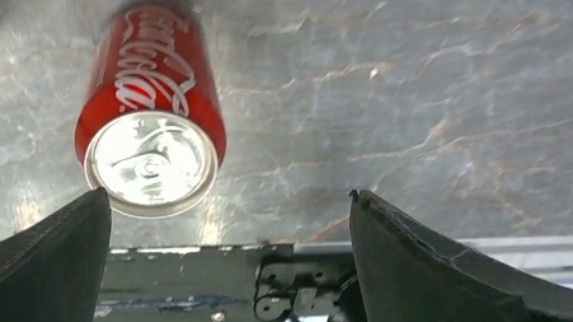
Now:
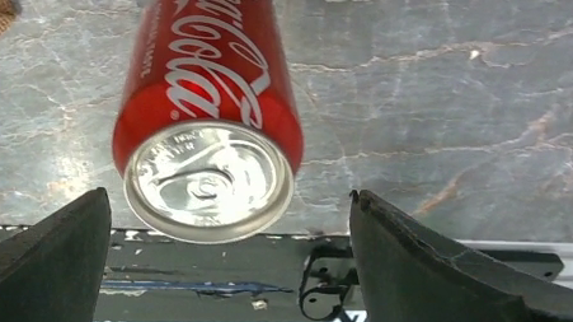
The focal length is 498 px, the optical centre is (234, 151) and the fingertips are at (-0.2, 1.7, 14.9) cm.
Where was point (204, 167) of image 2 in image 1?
[147, 150]
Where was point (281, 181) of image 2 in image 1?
[209, 161]
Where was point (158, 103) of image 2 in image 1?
[108, 103]
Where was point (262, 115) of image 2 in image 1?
[188, 106]
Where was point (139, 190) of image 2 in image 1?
[97, 175]
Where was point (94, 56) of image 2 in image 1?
[58, 88]
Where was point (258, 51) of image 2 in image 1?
[187, 64]
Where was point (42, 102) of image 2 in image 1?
[12, 131]
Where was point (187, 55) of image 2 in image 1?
[131, 68]
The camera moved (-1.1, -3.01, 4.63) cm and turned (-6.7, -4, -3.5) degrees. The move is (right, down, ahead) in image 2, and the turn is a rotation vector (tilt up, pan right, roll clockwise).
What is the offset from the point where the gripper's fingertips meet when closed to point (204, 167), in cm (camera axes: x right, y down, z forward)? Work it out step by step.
In image 1: (147, 150)
Lens distortion: small
Without the rotation = (147, 150) rotated by (6.7, 4, 3.5) degrees = (184, 88)
Parallax in y = 88 − 167 = -79 px
Pixels from centre = 88 − 151 = -63 px
Depth = (focal length × move down − pixels from centre × move ahead) / parallax = (498 × (-3.01) − (-63) × 4.63) / (-79) = (-1498.98 − (-291.69)) / (-79) = -1207.29 / (-79) = 15.3 cm
Right of the camera = (x − centre x) × depth / focal length = (204 − 234) × 15.3 / 498 = -0.9 cm
Down from the camera = (y − centre y) × depth / focal length = (167 − 151) × 15.3 / 498 = 0.5 cm
From the fingertips = (right, down, depth) − fingertips = (-0.9, 0.5, 15.3) − (-0.2, 1.7, 14.9) = (-0.7, -1.2, 0.4) cm
Between the fingers? maybe
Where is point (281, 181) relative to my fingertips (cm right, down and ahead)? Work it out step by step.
In image 1: (209, 161)
Lens distortion: small
Without the rotation = (209, 161) rotated by (6.7, 4, 3.5) degrees = (245, 102)
Parallax in y = 102 − 181 = -79 px
Pixels from centre = 102 − 151 = -49 px
Depth = (focal length × move down − pixels from centre × move ahead) / parallax = (498 × (-3.01) − (-49) × 4.63) / (-79) = (-1498.98 − (-226.87)) / (-79) = -1272.11 / (-79) = 16.1 cm
Right of the camera = (x − centre x) × depth / focal length = (281 − 234) × 16.1 / 498 = 1.5 cm
Down from the camera = (y − centre y) × depth / focal length = (181 − 151) × 16.1 / 498 = 1.0 cm
From the fingertips = (right, down, depth) − fingertips = (1.5, 1.0, 16.1) − (-0.2, 1.7, 14.9) = (1.7, -0.7, 1.2) cm
Between the fingers? maybe
